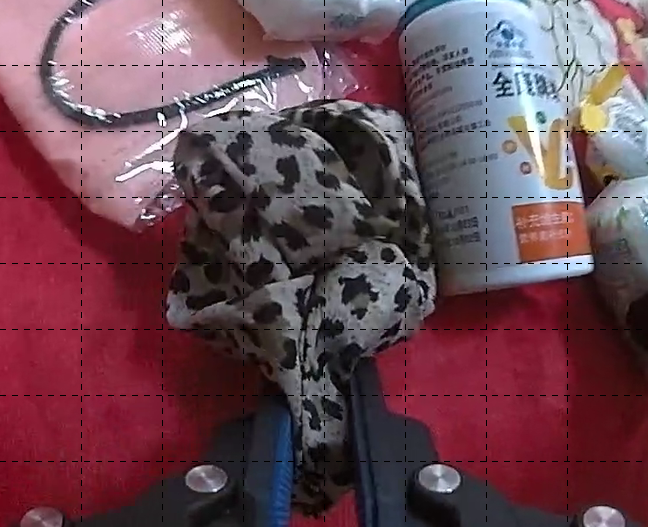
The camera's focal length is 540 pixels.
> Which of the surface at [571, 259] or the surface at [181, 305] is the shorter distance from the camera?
surface at [181, 305]
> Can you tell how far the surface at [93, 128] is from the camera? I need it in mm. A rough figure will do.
121
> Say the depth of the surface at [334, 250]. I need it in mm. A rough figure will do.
106
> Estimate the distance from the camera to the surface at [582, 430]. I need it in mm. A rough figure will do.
167
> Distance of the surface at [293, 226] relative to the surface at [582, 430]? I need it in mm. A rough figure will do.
135
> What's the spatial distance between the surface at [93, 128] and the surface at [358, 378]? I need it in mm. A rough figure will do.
87
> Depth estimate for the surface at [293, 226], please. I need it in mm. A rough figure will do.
101
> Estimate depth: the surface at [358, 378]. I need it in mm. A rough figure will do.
110
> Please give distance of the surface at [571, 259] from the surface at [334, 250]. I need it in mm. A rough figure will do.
74
